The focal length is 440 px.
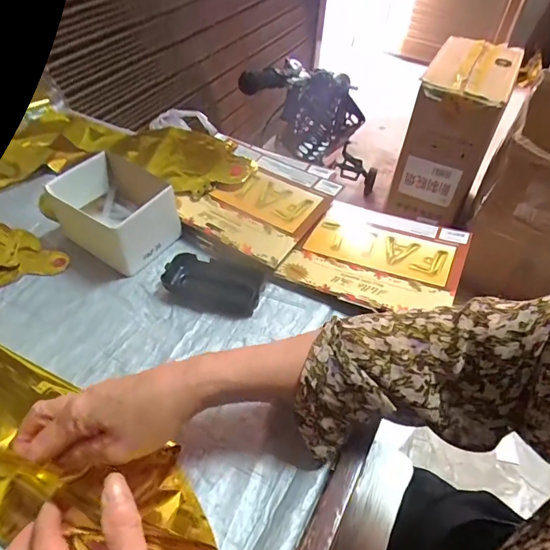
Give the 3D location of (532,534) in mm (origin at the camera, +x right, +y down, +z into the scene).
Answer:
(157, 159, 269)

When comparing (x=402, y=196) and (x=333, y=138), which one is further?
(x=402, y=196)

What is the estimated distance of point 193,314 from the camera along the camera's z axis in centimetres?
48.1

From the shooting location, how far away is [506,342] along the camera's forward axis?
0.985 feet

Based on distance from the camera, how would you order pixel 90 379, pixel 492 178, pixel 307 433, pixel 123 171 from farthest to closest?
pixel 492 178, pixel 123 171, pixel 90 379, pixel 307 433

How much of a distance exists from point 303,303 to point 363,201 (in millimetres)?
1453

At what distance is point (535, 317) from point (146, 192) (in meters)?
0.44

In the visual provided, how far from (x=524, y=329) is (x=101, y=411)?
0.982 ft

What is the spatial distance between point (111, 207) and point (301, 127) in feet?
1.98

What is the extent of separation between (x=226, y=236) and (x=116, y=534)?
0.33 m

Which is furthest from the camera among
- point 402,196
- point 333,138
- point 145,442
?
point 402,196

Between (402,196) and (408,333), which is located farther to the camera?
(402,196)

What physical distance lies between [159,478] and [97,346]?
15.4 centimetres

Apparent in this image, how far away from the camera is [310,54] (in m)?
1.86

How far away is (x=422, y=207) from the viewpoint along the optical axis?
1.60 m

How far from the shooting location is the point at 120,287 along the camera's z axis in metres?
0.50

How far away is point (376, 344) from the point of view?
1.073ft

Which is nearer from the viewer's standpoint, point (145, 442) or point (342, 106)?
point (145, 442)

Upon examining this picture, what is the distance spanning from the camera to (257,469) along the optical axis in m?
0.37

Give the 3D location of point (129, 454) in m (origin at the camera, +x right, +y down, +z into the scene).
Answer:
(-0.104, 0.128, 0.314)

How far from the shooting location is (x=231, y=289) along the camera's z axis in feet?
1.63

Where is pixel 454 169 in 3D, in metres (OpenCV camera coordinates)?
(0.602, -0.354, 1.472)

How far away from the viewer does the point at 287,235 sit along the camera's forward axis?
0.52 meters
